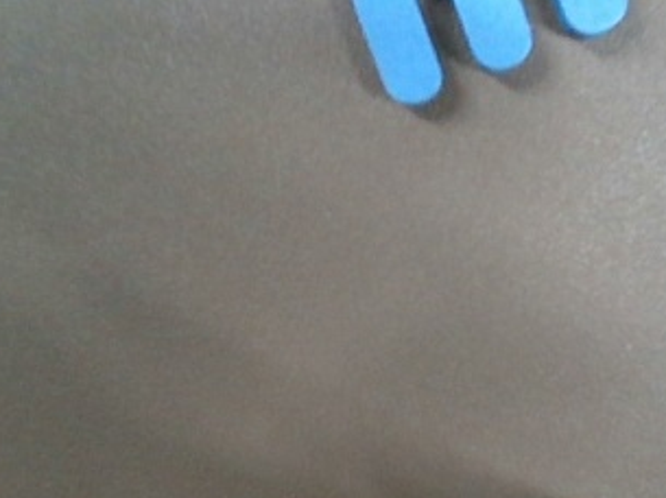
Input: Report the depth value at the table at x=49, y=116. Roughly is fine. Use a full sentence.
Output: The z-distance from the camera to the table at x=49, y=116 is 0.14m.
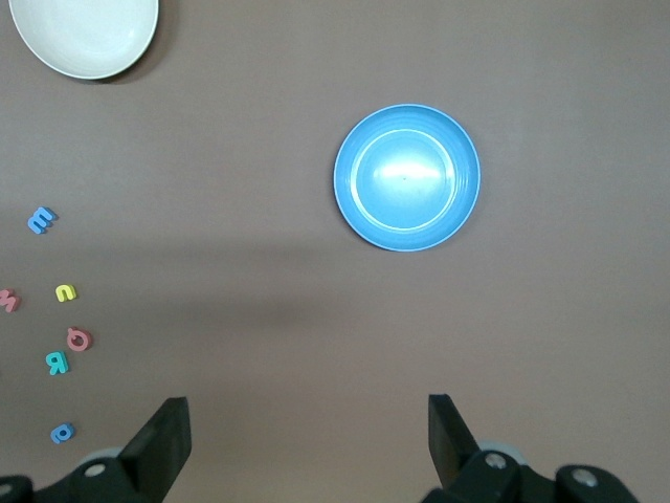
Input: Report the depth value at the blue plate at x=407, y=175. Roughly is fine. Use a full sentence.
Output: The z-distance from the camera to the blue plate at x=407, y=175 is 0.56m.
